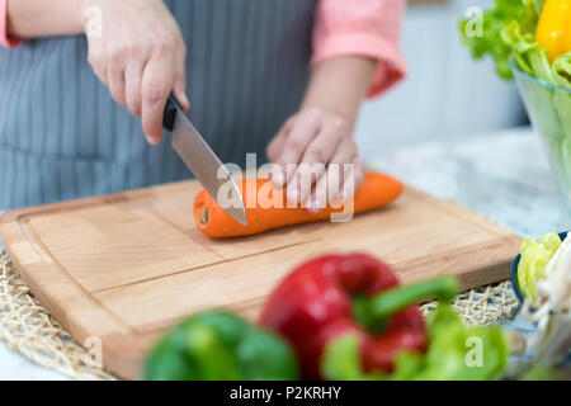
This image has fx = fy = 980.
Please report the distance between the lens and the knife @ x=202, y=159.
Around 0.942 m.
Please report the distance between the lens and the green bell pepper @ x=220, y=352.
Around 0.591 m.
Please report the distance between the lens and the red bell pepper @ x=349, y=310.
Around 0.629 m.
Please report the distance between the lens and the carrot @ x=286, y=216.
Around 1.002 m.
